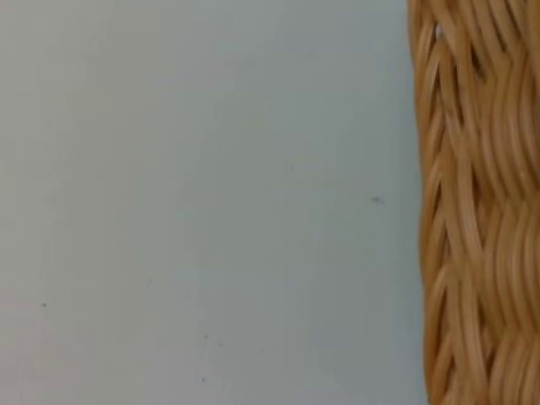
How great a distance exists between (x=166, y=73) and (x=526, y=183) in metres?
0.20

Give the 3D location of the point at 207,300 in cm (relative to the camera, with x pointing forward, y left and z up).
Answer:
(29.0, 2.4, -3.7)

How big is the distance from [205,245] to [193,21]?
0.301 ft

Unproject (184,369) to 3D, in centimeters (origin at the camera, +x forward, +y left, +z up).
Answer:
(28.0, 3.2, -6.2)

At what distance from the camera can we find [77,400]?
0.26 m

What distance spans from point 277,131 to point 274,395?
11.0 centimetres

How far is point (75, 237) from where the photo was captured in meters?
0.27

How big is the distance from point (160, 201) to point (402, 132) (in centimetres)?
12.9

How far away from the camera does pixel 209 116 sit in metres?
0.31

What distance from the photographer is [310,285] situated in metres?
0.32

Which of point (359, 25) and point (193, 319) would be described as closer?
point (193, 319)

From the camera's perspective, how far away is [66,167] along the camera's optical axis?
10.82 inches

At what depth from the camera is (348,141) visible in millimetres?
341

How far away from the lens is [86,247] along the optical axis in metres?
0.27

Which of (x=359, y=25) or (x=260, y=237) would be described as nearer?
(x=260, y=237)

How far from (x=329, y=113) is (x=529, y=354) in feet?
0.73

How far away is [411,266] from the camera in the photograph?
13.55 inches

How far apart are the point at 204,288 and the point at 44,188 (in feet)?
0.23

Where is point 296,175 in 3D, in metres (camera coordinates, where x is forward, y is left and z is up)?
(0.323, -0.011, 0.011)

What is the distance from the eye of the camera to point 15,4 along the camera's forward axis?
10.99 inches
